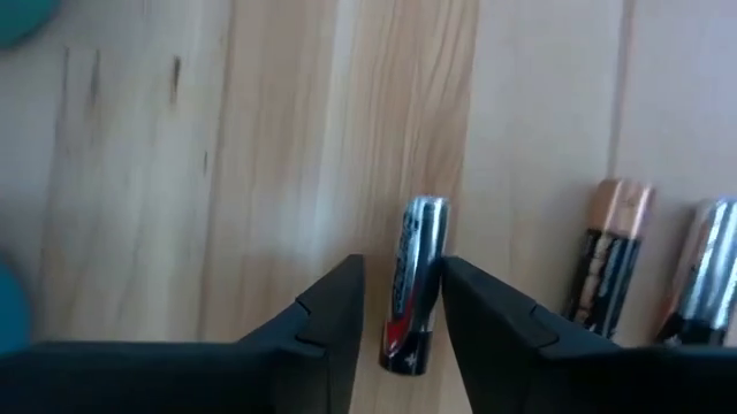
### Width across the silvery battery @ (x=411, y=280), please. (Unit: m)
0.013

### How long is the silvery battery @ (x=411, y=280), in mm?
49

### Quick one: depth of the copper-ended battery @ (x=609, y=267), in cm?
10.0

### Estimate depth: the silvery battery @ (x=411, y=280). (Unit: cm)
10.1

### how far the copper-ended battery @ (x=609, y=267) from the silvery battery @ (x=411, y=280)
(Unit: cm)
5.4

